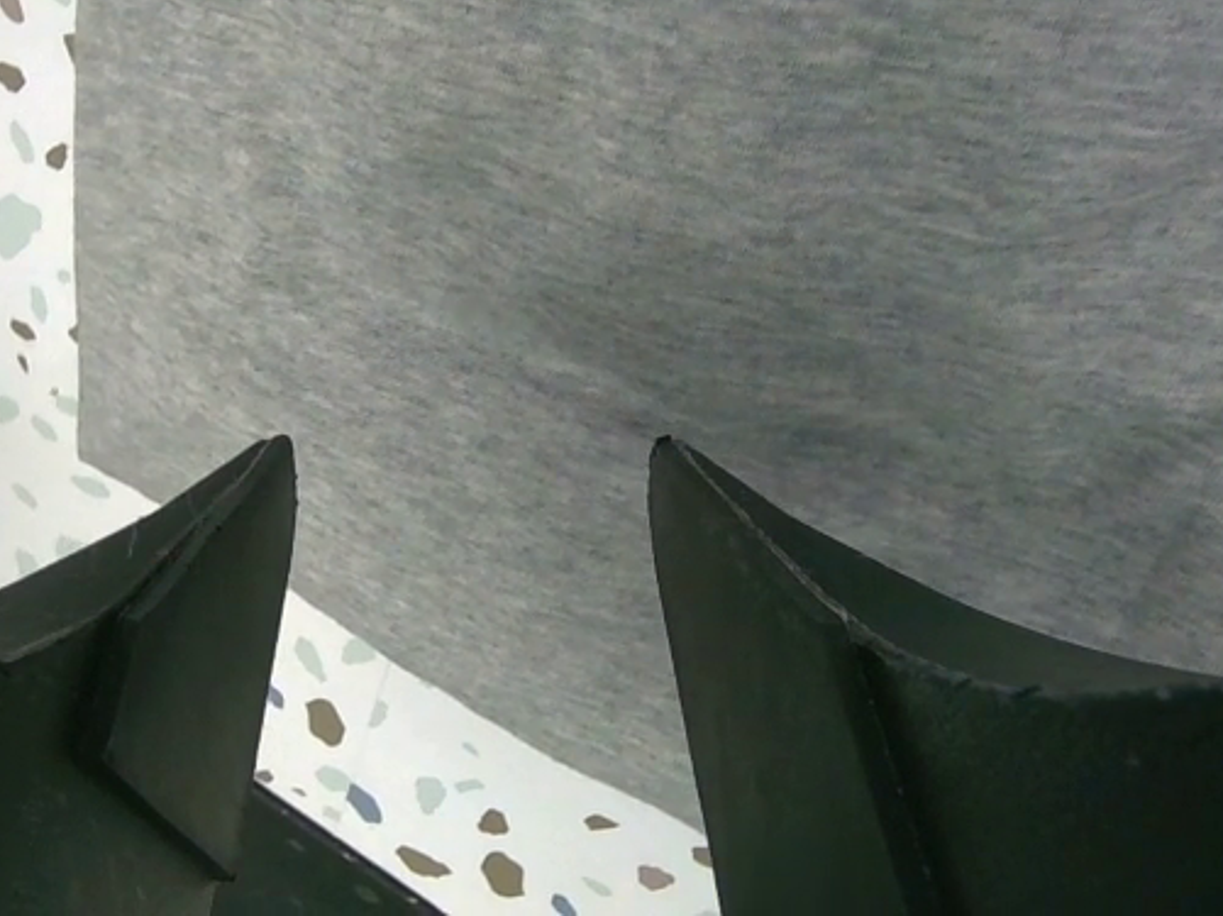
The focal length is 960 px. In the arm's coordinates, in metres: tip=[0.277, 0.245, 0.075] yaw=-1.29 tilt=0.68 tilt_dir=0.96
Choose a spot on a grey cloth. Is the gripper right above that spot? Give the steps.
Grey cloth: at (560, 108)
Going straight down, the gripper lands at: (561, 377)
Error right in the image ≈ 0.002 m
Error up in the image ≈ 0.050 m
Image right, in the arm's axes = (cos(yaw), sin(yaw)) = (cos(-1.29), sin(-1.29)) = (0.277, -0.961)
Image up, in the arm's axes = (-sin(yaw), cos(yaw)) = (0.961, 0.277)
Move = error right × image right + error up × image up = 0.002 × (0.277, -0.961) + 0.050 × (0.961, 0.277) = (0.049, 0.012) m
Target = tip + move = (0.277, 0.245) + (0.049, 0.012) = (0.326, 0.257) m
Length of the move = √(0.049² + 0.012²) = 0.050 m
Lined up (within 0.02 m)? 0.050 ≥ 0.02, so no
